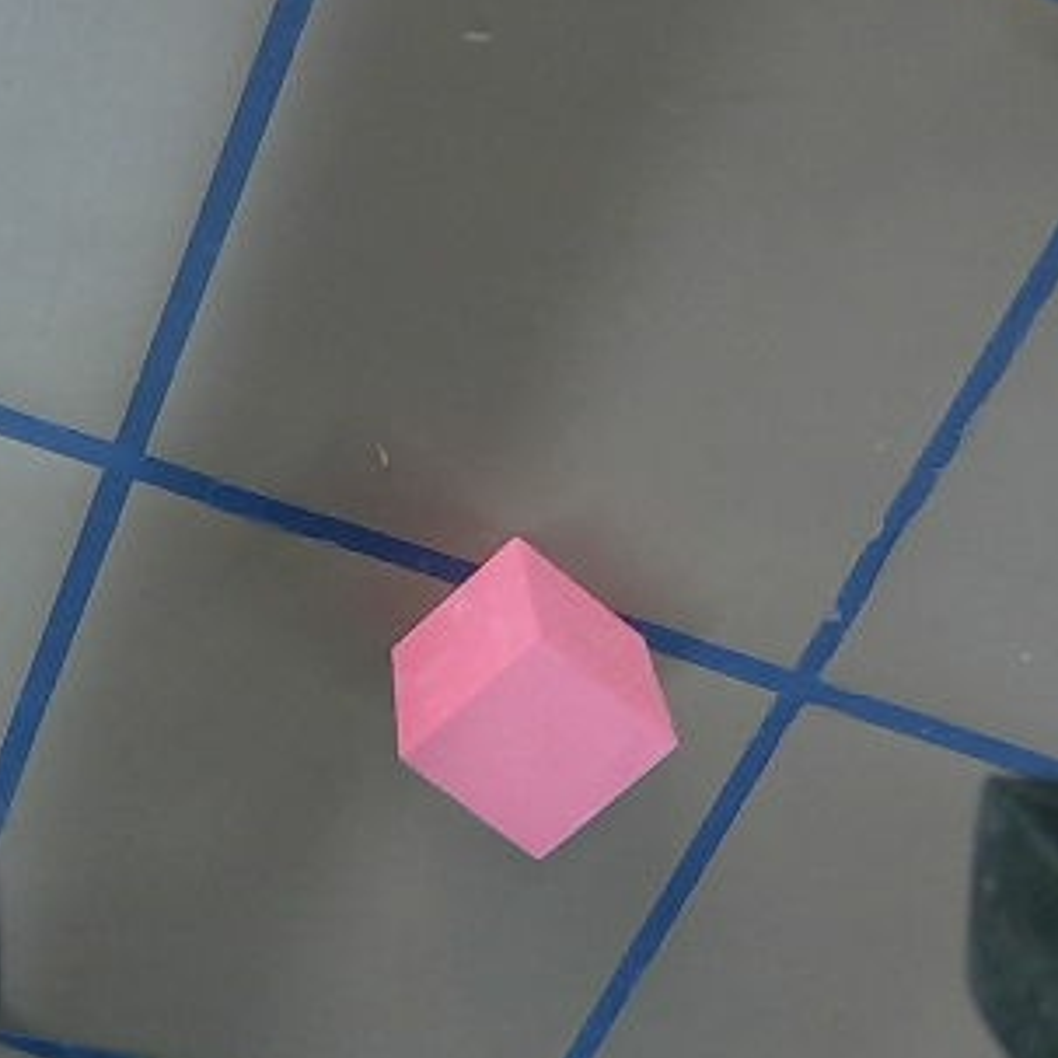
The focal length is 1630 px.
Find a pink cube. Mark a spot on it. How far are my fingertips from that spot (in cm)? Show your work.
Where the fingertips would meet: pixel (481, 806), depth ≈ 15.9 cm
Pink cube: pixel (532, 710), depth ≈ 48.0 cm
Ahead = object depth - fingertip depth = 48.0 - 15.9 = 32.1 cm
Right of the fingertips ≈ 3.8 cm
Down from the fingertips ≈ 5.0 cm
Total distance = sqrt(ahead^2 + right^2 + down^2) = sqrt(32.1^2 + 3.8^2 + 5.0^2) = 32.7 cm
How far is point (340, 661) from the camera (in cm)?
54.1
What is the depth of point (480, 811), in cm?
49.4
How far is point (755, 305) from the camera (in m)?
0.494
